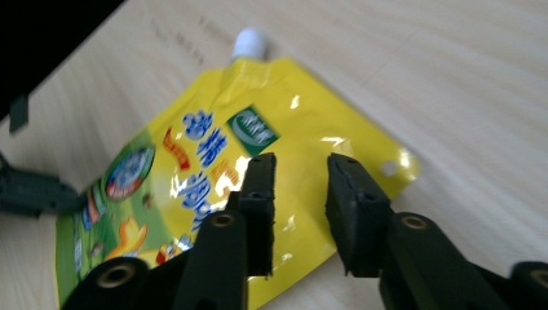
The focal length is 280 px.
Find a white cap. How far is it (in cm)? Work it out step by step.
Position in the image: (250, 45)
Endpoints: (235, 42), (264, 44)
Apparent span = √((264 - 235)² + (44 - 42)²) = 29 px
Actual span ≈ 2.0 cm
Distance from the camera = focal length × actual span / apparent span = 280 × 2.0 / 29 = 19.3 cm
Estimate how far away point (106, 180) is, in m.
0.184
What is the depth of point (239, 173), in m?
0.150
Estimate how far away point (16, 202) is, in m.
0.165
